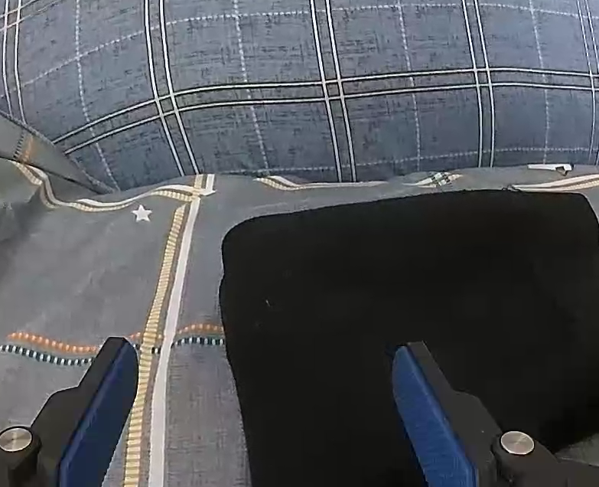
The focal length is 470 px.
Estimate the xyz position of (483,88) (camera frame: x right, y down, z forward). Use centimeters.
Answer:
(19.2, -15.7, 44.1)

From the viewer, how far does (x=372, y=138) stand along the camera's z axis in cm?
45.3

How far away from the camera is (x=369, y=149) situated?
459 mm

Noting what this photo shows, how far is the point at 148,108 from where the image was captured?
1.358 feet

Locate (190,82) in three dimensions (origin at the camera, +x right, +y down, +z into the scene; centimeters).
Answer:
(-10.0, -15.0, 41.1)

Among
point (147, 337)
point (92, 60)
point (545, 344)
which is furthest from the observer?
point (92, 60)

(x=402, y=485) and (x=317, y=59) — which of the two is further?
(x=317, y=59)

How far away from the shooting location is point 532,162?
483mm

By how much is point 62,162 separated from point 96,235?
0.12 metres

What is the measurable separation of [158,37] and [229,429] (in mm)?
358

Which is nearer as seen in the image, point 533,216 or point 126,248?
point 533,216

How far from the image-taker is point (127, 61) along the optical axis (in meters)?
0.40

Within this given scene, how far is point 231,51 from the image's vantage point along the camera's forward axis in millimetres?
410

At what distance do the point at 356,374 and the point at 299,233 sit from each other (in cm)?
7.9

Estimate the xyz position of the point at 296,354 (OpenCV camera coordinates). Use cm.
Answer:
(-0.1, 3.9, 16.1)

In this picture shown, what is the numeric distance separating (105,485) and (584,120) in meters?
0.56

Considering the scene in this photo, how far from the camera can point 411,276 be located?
191mm

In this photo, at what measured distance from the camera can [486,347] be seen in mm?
162

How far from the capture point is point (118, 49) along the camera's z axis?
0.40 m

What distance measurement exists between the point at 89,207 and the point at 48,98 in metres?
0.13

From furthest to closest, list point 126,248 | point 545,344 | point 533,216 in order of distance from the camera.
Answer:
point 126,248, point 533,216, point 545,344

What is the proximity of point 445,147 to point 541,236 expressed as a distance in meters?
0.28

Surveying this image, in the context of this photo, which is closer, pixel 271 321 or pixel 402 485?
pixel 402 485
